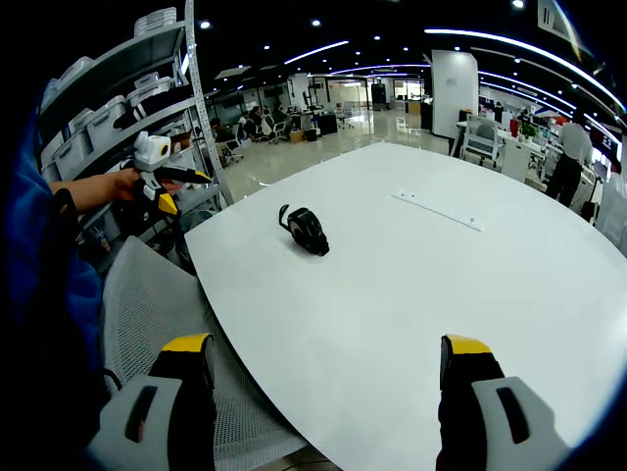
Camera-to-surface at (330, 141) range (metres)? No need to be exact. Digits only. 4.3
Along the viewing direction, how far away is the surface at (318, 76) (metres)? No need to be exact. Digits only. 5.2
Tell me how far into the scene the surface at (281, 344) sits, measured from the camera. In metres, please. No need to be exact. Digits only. 0.3
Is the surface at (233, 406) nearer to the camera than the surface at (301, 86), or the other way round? surface at (233, 406)
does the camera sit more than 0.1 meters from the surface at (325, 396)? yes
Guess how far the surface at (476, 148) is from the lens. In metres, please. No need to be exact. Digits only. 2.0
